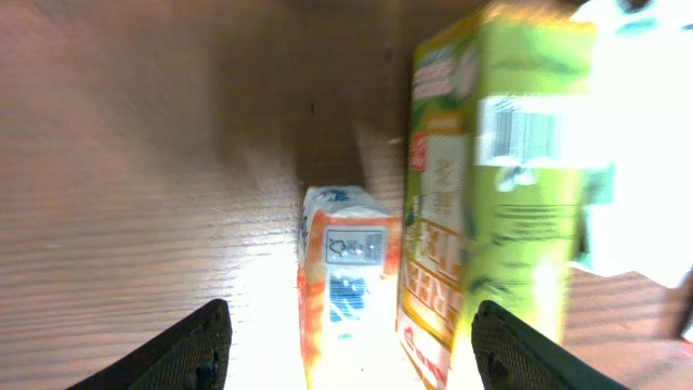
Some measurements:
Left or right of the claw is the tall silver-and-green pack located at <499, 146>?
right
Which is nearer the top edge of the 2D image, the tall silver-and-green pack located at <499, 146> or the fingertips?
the tall silver-and-green pack located at <499, 146>
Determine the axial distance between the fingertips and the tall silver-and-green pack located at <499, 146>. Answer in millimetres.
approximately 24 millimetres
